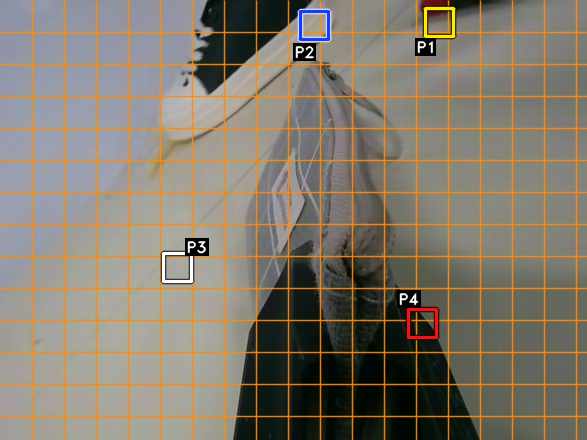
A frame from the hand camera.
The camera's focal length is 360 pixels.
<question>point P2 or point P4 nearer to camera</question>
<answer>point P4</answer>
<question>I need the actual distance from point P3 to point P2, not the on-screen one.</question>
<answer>33.2 cm</answer>
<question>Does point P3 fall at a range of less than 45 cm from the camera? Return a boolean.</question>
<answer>true</answer>
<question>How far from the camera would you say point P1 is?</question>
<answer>31.1 cm</answer>
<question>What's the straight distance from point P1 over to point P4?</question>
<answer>33.0 cm</answer>
